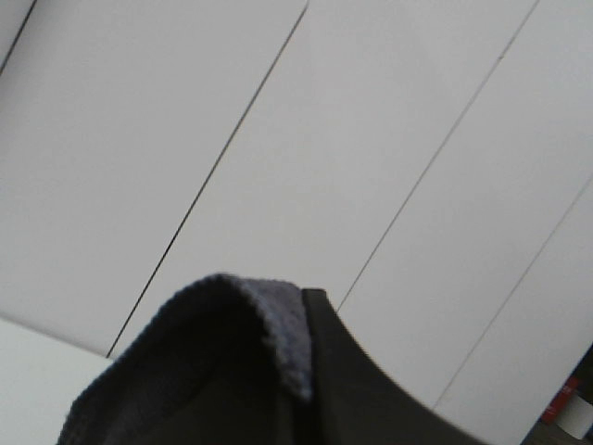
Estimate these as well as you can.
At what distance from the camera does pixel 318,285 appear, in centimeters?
~102.8 cm.
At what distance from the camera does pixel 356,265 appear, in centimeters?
~103.3 cm.
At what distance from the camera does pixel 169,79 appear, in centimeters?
~83.5 cm.
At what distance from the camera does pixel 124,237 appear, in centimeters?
~90.6 cm.
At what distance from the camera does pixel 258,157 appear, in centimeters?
~91.1 cm.
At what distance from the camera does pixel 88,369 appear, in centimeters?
~89.2 cm.
